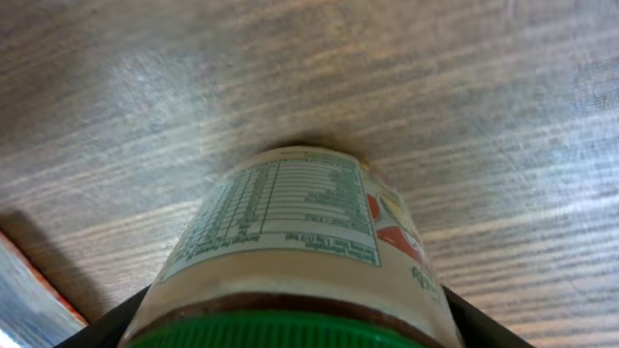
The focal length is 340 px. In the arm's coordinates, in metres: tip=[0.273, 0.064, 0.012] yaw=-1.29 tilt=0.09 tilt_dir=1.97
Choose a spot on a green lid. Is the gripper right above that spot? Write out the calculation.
Green lid: pixel (285, 339)
Going straight down, the gripper lands at: (303, 242)
Gap right in the picture ≈ 0.002 m
Gap up in the picture ≈ 0.028 m (as if seen from straight overhead; perspective puts the point's pixel below the landing spot)
Picture right, in the arm's axes = (cos(yaw), sin(yaw)) = (cos(-1.29), sin(-1.29)) = (0.277, -0.961)
Picture up, in the arm's axes = (-sin(yaw), cos(yaw)) = (0.961, 0.277)
Move = gap right · picture right + gap up · picture up = 0.002 · (0.277, -0.961) + 0.028 · (0.961, 0.277) = (0.027, 0.006) m
Goal = tip + move = (0.273, 0.064) + (0.027, 0.006) = (0.300, 0.070) m
Distance to move = √(0.027² + 0.006²) = 0.028 m
Lined up (within 0.02 m)? 0.028 ≥ 0.02, so no
